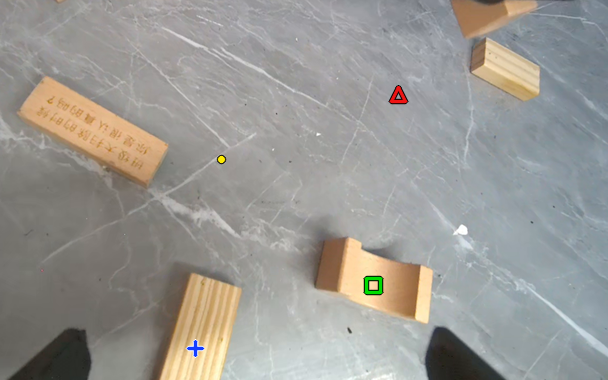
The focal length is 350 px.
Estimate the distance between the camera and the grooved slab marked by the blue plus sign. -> 18.2 centimetres
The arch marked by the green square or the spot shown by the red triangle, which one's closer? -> the arch marked by the green square
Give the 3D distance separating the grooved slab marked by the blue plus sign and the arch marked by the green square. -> 11.2 centimetres
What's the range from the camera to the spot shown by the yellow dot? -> 21.7 centimetres
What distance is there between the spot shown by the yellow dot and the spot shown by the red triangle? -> 15.2 centimetres
